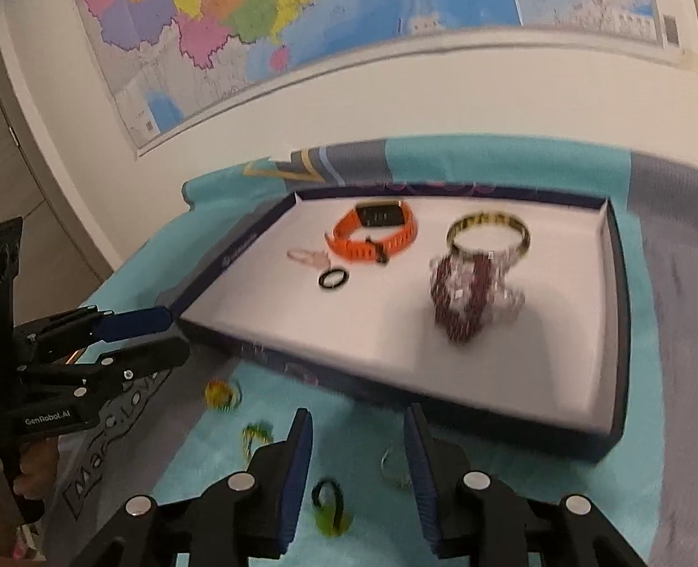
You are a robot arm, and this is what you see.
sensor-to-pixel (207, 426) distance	0.187 m.
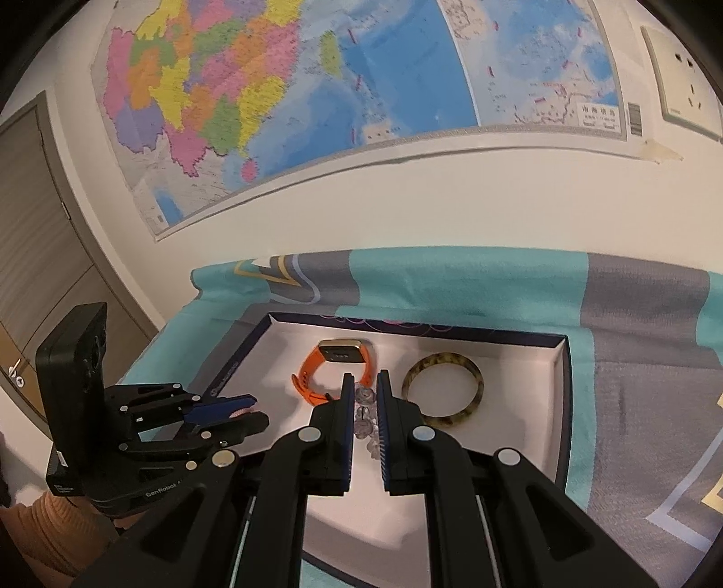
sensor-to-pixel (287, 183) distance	0.296 m.
